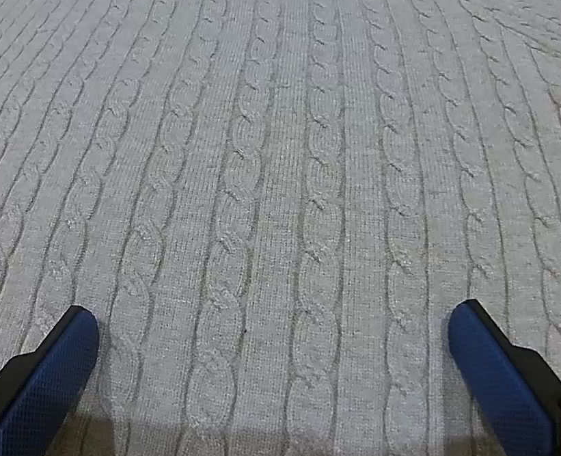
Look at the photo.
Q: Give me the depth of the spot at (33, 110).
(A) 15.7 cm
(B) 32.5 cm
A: A
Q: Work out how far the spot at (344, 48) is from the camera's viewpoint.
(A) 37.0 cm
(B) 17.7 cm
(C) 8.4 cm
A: B
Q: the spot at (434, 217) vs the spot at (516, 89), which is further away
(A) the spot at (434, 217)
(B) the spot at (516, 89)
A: B
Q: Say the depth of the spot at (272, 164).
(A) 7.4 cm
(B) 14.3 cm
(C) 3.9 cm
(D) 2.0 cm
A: B
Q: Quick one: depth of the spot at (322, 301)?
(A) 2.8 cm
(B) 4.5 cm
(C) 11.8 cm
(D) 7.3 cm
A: C
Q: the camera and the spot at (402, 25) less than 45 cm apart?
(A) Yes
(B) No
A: A
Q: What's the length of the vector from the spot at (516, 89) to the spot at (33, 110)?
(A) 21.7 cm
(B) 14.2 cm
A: A
